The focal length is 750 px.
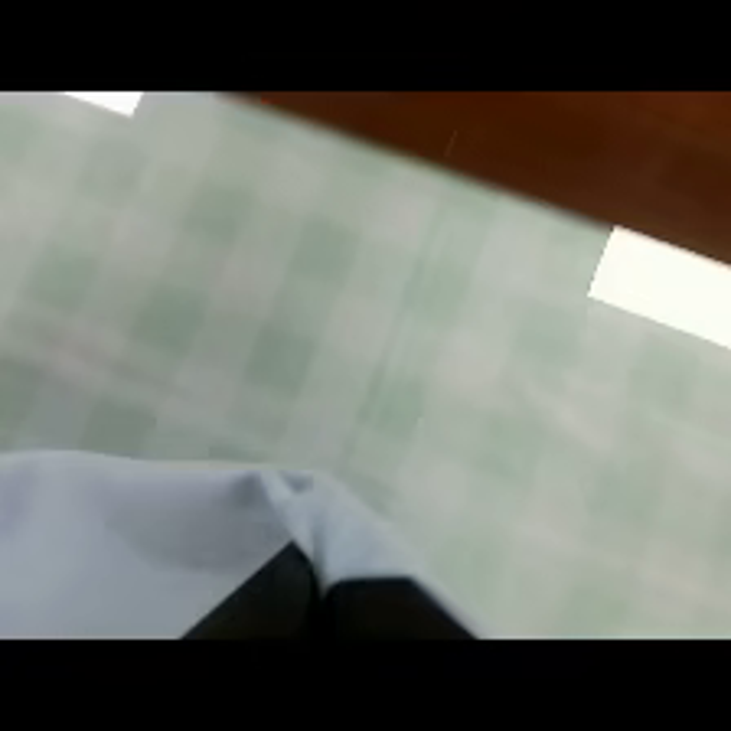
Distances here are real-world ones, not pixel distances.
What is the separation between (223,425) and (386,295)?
0.131 m

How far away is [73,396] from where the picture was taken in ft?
1.518

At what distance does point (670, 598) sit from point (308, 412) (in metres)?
0.238

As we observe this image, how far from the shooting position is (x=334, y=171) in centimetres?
49.0

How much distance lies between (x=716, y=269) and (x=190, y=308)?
33.2 centimetres

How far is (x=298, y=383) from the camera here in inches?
18.24

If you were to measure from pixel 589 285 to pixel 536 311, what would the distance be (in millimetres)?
38

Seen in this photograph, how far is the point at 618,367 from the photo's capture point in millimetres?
463

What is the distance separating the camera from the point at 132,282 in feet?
1.570

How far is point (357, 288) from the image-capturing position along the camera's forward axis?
1.556ft

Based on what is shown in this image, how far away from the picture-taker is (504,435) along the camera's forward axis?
0.456m

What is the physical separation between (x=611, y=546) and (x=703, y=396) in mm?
110

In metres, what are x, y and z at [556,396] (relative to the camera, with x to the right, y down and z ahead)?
(0.147, -0.006, 0.460)

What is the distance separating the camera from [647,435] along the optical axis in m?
0.455

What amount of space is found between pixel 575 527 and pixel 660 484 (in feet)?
0.191

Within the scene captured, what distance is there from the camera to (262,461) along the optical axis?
45.3 centimetres

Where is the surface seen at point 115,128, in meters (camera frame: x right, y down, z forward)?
(-0.135, -0.186, 0.502)

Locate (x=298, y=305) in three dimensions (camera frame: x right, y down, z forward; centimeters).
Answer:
(-1.2, -6.4, 47.3)
